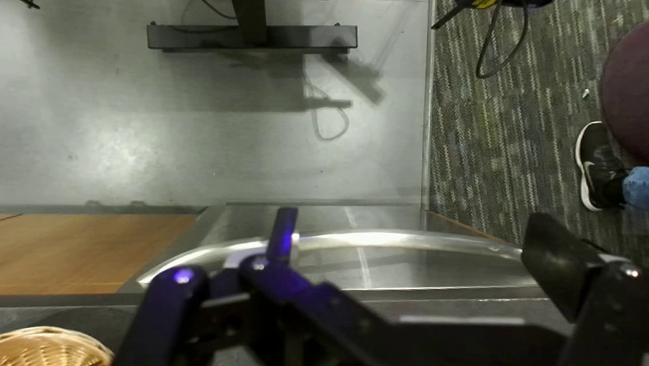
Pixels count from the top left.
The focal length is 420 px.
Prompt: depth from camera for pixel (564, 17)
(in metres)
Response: Close to 1.438 m.

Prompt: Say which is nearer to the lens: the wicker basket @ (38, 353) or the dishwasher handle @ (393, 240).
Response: The wicker basket is nearer the lens.

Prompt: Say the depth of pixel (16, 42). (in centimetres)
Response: Around 124.3 cm.

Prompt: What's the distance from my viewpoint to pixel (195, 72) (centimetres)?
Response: Pixel (195, 72) sits about 129.8 cm away.

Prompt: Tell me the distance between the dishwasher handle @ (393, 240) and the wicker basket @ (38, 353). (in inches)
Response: About 16.0 in, straight-line.

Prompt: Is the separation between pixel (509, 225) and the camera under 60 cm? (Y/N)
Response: N

